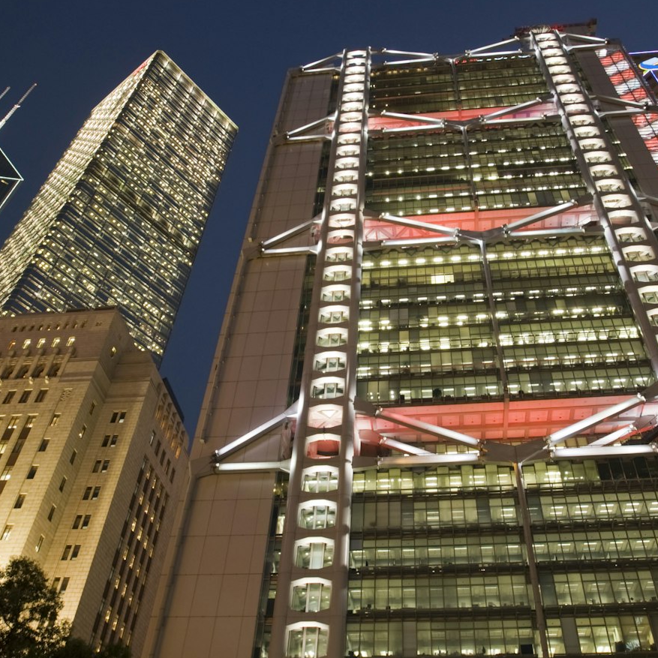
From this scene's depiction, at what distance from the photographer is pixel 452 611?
158 ft

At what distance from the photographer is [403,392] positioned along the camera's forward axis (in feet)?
206

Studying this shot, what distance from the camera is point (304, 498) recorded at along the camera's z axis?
52776mm

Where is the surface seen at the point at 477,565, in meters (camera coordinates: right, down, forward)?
(9.71, 15.43, 50.43)

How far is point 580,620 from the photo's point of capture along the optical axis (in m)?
46.6

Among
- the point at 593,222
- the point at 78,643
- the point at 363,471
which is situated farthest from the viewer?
the point at 593,222

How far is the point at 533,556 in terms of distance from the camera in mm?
49429

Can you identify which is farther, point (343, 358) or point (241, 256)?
point (241, 256)

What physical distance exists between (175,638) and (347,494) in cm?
1411

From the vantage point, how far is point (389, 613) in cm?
4863

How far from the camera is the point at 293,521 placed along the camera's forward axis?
2021 inches

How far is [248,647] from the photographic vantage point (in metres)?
47.3

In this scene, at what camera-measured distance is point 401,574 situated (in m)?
50.8

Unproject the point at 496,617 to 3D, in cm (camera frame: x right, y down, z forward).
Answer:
(1033, 1782, 4769)

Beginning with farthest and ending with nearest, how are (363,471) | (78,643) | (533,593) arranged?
(363,471)
(533,593)
(78,643)

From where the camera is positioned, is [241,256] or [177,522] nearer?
[177,522]

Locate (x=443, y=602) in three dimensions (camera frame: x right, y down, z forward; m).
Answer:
(7.27, 17.38, 49.30)

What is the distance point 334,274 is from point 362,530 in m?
26.0

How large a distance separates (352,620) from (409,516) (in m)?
8.45

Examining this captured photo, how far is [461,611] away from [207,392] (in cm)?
2706

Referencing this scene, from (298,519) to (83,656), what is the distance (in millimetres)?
22498

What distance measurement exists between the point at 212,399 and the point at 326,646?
23464mm

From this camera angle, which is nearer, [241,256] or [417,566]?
[417,566]
